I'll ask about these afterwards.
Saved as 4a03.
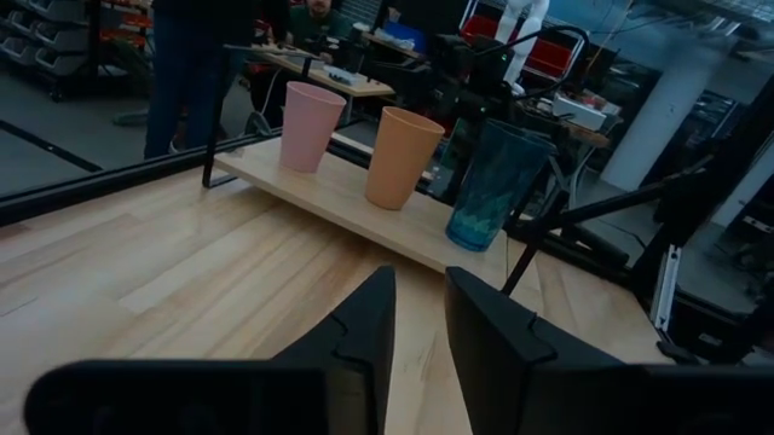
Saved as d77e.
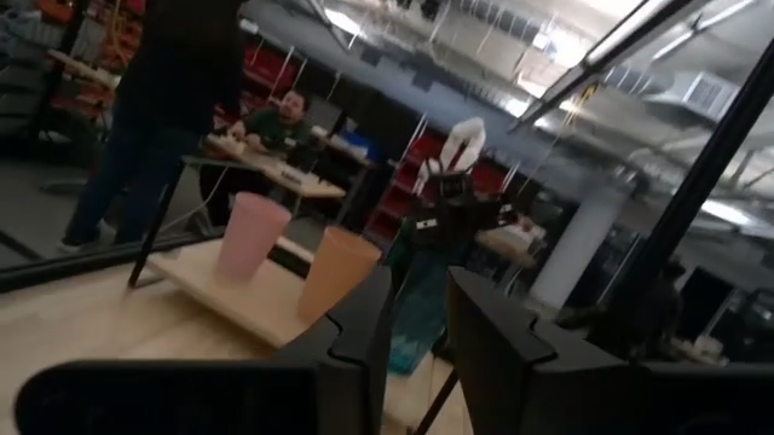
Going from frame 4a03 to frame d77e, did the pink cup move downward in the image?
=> yes
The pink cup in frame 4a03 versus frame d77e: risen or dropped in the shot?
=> risen
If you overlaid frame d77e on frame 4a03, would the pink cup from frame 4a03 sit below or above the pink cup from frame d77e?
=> above
